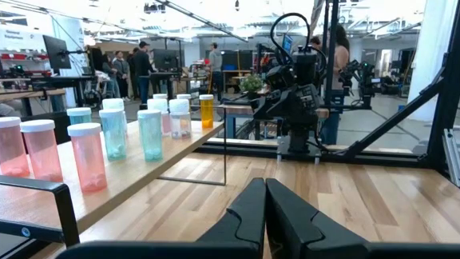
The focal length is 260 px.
* **the pink bottle at 82,132 side-to-side offset from the gripper axis:** left: 154 mm
* **the pink bottle at 82,132 forward distance from tips along the tool axis:** 119 mm
